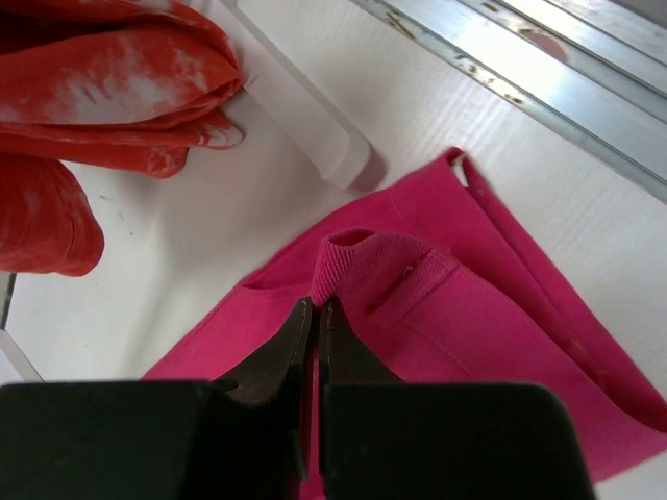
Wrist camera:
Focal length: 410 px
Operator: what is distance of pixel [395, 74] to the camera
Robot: 24 centimetres
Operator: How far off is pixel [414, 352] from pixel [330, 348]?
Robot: 14 centimetres
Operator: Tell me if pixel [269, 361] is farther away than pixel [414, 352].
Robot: Nope
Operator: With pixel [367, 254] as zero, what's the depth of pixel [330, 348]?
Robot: -6 centimetres
